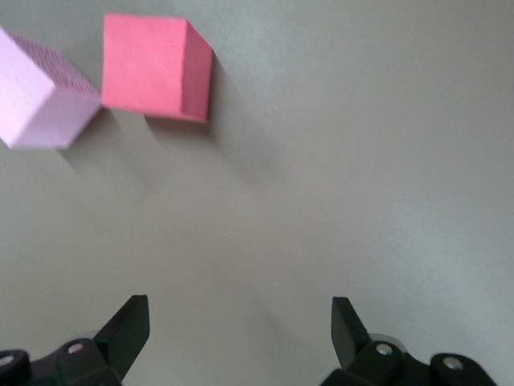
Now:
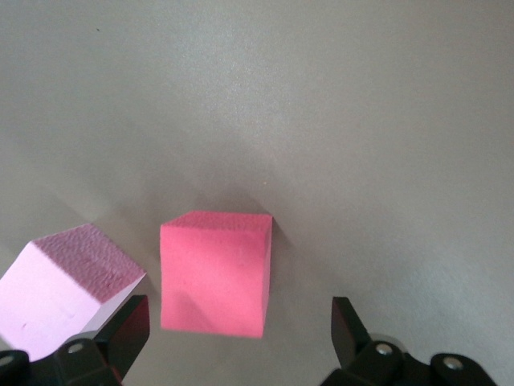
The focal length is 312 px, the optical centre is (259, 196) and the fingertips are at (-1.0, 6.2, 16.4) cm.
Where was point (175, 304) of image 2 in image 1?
[114, 83]
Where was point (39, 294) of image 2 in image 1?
[6, 74]
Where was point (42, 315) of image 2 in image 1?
[8, 93]
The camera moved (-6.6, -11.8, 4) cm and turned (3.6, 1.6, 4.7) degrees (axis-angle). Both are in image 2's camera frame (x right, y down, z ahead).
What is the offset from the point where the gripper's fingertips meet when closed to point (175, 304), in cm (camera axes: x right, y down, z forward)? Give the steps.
Same point in image 1: (114, 83)
Lens distortion: small
With the camera's turn undone = (114, 83) rotated by (-3.6, -1.6, -4.7) degrees = (98, 116)
Disparity in y = 116 - 304 = -188 px
Pixels from centre = 116 - 196 = -80 px
Depth = (focal length * move down - pixels from centre * move ahead) / disparity = (312 * (-11.8) - (-80) * 4) / (-188) = (-3681.6 - (-320)) / (-188) = -3361.6 / (-188) = 17.9 cm
Right of the camera = (x - centre x) * depth / focal length = (175 - 259) * 17.9 / 312 = -4.8 cm
Down from the camera = (y - centre y) * depth / focal length = (304 - 196) * 17.9 / 312 = 6.2 cm
From the fingertips = (right, down, depth) - fingertips = (-4.8, 6.2, 17.9) - (-1.0, 6.2, 16.4) = (-3.8, 0.0, 1.5) cm
Between the fingers? maybe
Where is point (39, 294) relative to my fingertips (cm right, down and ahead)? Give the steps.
Same point in image 1: (6, 74)
Lens distortion: small
With the camera's turn undone = (6, 74) rotated by (-3.6, -1.6, -4.7) degrees = (-12, 115)
Disparity in y = 115 - 294 = -179 px
Pixels from centre = 115 - 196 = -81 px
Depth = (focal length * move down - pixels from centre * move ahead) / disparity = (312 * (-11.8) - (-81) * 4) / (-179) = (-3681.6 - (-324)) / (-179) = -3357.6 / (-179) = 18.8 cm
Right of the camera ≈ -13.4 cm
Down from the camera ≈ 6.0 cm
From the fingertips = (right, down, depth) - fingertips = (-13.4, 6.0, 18.8) - (-1.0, 6.2, 16.4) = (-12.4, -0.2, 2.4) cm
Between the fingers? no
